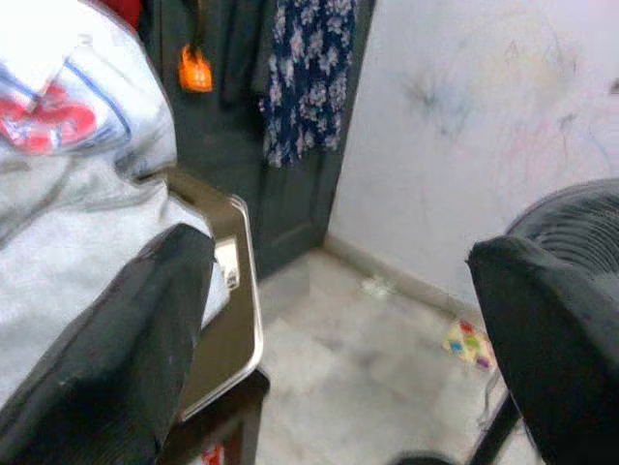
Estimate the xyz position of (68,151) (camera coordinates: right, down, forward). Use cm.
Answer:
(-22.1, -7.0, 35.9)

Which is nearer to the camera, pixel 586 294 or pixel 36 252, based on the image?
pixel 586 294

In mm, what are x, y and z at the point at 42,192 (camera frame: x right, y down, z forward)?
(-206, -28, 302)

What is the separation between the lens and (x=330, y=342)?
1191 mm

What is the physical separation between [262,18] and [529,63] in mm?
747

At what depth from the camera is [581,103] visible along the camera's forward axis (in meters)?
1.043

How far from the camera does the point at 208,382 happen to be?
16.83 inches

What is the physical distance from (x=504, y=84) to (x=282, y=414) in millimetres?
1087

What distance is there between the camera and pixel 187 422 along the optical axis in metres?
0.492

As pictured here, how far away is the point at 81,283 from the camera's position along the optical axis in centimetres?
27.9

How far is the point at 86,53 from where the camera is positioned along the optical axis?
384mm

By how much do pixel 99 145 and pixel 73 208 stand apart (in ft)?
0.322

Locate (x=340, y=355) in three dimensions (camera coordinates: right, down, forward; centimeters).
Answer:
(9.1, 37.1, 115.7)

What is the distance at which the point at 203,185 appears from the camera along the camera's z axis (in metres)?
0.448

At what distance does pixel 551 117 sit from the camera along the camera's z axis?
109.1 centimetres

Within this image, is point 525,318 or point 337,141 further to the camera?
point 337,141

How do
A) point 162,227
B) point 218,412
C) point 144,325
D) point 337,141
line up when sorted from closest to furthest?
1. point 144,325
2. point 162,227
3. point 218,412
4. point 337,141

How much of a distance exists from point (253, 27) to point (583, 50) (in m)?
0.839

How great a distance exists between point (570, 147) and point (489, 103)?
0.251m

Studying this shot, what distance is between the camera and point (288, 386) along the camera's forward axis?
1.040 m

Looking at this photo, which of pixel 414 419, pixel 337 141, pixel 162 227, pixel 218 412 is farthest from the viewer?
pixel 337 141

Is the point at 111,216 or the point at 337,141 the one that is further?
the point at 337,141

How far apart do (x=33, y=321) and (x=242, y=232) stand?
0.215 metres
